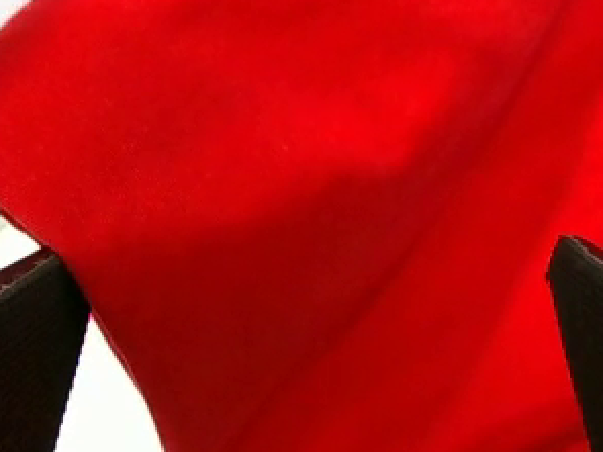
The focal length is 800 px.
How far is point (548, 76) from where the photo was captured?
0.268m

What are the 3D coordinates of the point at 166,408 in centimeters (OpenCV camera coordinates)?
(-2.9, 3.9, 17.7)

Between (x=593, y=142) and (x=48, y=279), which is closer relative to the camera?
(x=48, y=279)

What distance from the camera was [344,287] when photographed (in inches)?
8.32

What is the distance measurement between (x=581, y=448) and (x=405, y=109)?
0.469 feet

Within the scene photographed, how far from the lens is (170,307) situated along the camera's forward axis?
16.3 cm

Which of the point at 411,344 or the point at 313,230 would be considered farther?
the point at 411,344

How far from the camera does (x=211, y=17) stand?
161mm

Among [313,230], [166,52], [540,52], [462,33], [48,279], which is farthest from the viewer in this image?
[540,52]

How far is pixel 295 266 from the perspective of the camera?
0.187 metres

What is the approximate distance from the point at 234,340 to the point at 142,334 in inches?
1.13

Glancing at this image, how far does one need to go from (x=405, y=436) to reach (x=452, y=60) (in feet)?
0.414

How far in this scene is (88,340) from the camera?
0.582 metres

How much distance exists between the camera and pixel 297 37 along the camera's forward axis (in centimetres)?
17.6

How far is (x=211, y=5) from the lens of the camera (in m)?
0.161

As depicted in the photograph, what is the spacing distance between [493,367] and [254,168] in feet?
0.465

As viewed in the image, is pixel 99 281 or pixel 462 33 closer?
pixel 99 281

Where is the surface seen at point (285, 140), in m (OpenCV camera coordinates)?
(-0.003, -0.019, 0.175)

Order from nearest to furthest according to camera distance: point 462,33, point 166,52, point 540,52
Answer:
point 166,52 → point 462,33 → point 540,52

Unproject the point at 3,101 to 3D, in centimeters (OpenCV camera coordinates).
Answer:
(-5.2, -2.2, 13.9)

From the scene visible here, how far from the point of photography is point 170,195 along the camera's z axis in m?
0.157

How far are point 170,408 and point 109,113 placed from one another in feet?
0.222

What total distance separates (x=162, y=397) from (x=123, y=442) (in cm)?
37.0
